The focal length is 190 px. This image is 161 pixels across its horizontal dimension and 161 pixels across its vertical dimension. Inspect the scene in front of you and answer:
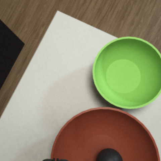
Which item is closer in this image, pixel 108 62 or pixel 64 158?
pixel 64 158

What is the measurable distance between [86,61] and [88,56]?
0.011 meters

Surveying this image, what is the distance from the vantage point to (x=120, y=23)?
1042 mm

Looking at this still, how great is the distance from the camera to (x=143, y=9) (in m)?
1.050

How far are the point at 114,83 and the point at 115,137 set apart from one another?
9.6 centimetres

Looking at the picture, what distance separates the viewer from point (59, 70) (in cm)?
34.4

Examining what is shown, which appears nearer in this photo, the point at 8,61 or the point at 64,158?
the point at 64,158

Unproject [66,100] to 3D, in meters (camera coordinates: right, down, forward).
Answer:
(-0.025, 0.037, 0.337)

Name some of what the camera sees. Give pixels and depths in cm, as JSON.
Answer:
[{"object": "bowl", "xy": [104, 134], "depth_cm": 32.4}]

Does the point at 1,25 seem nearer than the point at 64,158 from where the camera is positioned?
No

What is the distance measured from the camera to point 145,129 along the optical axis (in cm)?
28.0

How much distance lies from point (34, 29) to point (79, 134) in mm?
864

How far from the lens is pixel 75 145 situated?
1.049 feet

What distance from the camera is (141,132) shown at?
0.296 meters

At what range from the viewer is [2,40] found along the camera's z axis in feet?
2.679

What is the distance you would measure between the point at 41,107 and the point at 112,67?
14.9cm

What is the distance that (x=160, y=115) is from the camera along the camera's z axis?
1.085 ft

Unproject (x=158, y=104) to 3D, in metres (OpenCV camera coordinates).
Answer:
(0.138, 0.043, 0.333)
